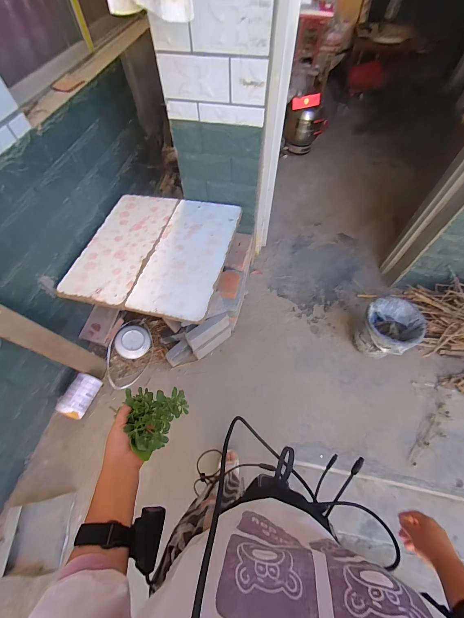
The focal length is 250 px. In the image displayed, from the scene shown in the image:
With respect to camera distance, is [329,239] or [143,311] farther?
[329,239]

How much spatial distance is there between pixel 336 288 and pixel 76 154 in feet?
5.116

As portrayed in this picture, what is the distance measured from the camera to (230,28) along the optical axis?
0.792 metres

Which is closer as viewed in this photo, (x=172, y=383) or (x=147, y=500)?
(x=147, y=500)

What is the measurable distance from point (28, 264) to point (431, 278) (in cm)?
203.6

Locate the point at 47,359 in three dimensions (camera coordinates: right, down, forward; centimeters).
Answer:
(-82.6, 22.8, 114.3)

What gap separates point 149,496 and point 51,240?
115.7 centimetres

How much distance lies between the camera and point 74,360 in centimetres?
118.8

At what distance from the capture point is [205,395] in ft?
4.386

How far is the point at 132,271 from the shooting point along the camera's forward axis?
1130 millimetres

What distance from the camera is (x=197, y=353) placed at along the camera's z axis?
4.428 ft

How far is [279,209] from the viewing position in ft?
6.238

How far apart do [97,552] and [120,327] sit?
1.183m

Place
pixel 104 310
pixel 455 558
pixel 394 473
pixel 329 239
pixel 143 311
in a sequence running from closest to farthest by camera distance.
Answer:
pixel 455 558 → pixel 143 311 → pixel 394 473 → pixel 104 310 → pixel 329 239

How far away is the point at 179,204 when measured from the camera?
52.55 inches

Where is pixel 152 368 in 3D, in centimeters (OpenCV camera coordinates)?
(-42.5, 31.9, 136.1)

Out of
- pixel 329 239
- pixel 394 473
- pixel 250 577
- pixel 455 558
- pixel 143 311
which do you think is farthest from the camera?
pixel 329 239

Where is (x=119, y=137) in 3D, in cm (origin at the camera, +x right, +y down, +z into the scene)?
(-61.5, -94.0, 139.5)

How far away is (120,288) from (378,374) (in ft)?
4.429

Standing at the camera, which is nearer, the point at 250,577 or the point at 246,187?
the point at 250,577

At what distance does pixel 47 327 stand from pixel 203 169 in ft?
3.290

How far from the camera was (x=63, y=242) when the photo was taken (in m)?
1.112

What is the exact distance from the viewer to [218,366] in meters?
1.397
